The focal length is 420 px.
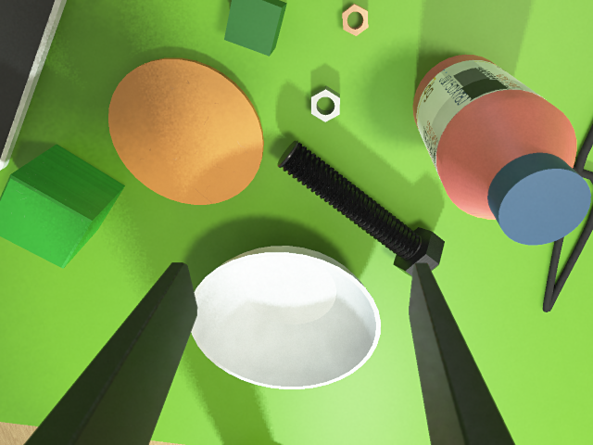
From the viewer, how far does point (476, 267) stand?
0.971ft

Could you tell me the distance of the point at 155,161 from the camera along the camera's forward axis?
27.0 centimetres

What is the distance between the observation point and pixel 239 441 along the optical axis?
44.1cm

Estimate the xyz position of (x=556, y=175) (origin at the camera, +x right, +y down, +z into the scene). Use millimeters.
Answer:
(84, -15, 128)

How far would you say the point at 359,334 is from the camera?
11.93 inches

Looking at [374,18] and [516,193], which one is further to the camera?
[374,18]

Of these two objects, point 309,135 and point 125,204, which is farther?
point 125,204

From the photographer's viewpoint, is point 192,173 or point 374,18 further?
point 192,173

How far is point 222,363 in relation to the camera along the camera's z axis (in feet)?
1.024

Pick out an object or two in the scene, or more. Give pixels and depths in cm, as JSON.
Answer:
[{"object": "coaster", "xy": [186, 131], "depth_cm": 25.7}, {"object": "cube", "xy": [255, 24], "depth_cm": 20.3}, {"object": "bolt", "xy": [363, 209], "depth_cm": 25.2}, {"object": "bottle", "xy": [501, 149], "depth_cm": 14.5}, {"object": "nut", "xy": [325, 113], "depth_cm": 24.1}, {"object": "bowl", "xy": [285, 318], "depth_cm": 33.4}]

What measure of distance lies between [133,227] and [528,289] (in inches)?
11.50

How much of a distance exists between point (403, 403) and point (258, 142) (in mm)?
284

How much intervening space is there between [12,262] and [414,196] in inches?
11.71

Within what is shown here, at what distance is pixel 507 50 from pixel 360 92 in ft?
0.268

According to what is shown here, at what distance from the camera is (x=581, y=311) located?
30.9cm

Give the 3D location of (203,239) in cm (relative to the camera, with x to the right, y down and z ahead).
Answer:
(-6.5, 1.2, 30.4)

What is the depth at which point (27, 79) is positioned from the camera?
245 millimetres

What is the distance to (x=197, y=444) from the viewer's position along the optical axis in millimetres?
449
